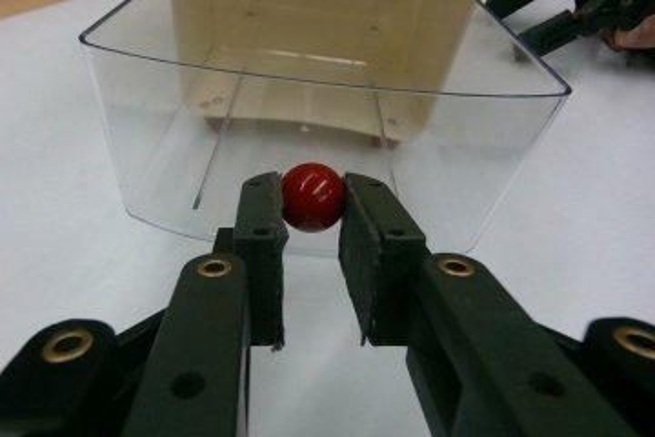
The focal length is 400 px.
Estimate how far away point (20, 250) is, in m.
0.163
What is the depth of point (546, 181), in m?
0.219
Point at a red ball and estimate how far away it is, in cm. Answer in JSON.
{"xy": [312, 182], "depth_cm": 10.3}
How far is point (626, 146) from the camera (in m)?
0.249
